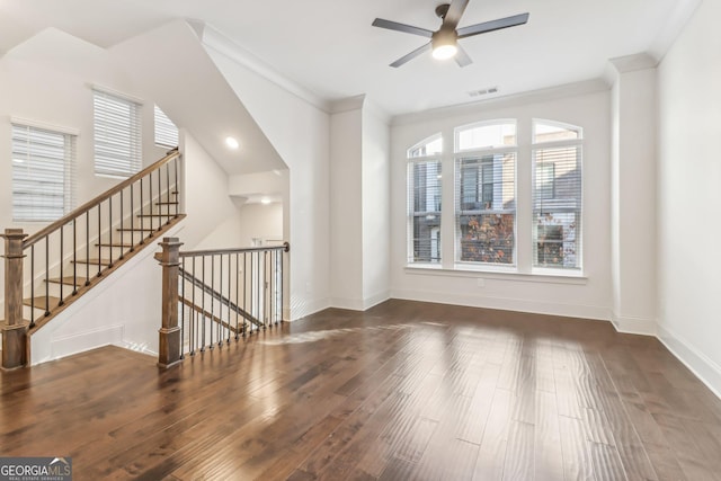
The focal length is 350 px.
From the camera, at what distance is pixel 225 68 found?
3641 millimetres

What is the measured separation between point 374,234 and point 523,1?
3.40 metres

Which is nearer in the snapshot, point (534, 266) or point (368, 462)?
point (368, 462)

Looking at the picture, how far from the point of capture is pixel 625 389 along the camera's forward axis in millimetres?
2580

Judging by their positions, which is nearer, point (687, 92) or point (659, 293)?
point (687, 92)

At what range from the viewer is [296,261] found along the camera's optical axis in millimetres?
4707

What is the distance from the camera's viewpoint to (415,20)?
3.21 meters

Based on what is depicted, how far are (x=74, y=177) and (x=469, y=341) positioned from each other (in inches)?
206

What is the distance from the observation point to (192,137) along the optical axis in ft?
14.9

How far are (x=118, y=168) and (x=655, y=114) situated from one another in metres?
6.74

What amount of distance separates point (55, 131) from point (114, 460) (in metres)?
4.30

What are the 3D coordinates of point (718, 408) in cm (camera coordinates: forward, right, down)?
(230, 237, 111)

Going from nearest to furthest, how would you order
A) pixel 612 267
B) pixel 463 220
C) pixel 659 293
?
pixel 659 293 → pixel 612 267 → pixel 463 220

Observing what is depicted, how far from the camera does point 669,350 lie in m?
3.34

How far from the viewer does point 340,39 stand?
349 centimetres

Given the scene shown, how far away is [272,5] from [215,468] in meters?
3.36

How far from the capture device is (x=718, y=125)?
2.49 metres

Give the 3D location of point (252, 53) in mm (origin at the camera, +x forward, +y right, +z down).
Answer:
(3760, -1169, -2032)

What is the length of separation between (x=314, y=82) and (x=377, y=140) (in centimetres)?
144

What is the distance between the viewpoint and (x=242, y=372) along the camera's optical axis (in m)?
2.86

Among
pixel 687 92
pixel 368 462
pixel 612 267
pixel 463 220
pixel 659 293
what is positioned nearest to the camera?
pixel 368 462

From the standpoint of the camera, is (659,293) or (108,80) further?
(108,80)

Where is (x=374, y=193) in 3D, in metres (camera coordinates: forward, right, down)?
(5.46, 0.22, -0.75)
